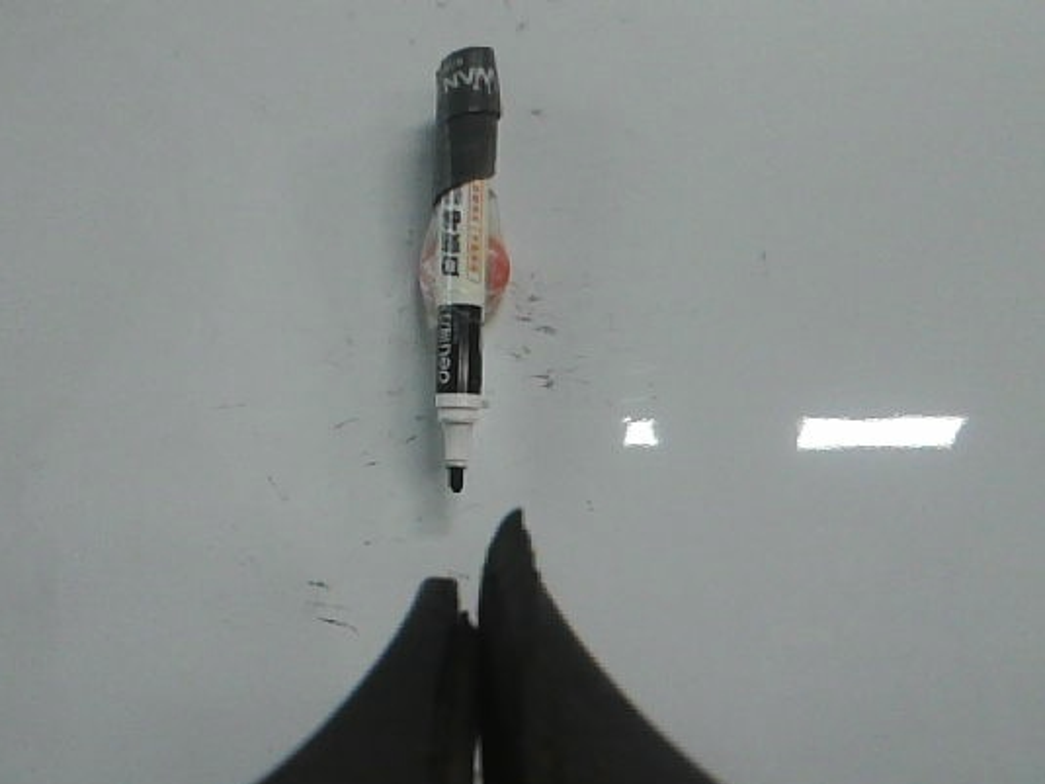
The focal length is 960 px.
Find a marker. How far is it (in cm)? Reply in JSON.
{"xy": [459, 272], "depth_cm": 29.8}
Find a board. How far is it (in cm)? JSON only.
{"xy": [92, 237], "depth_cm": 33.3}
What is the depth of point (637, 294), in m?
0.321
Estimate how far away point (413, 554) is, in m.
0.317
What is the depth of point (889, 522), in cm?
30.7
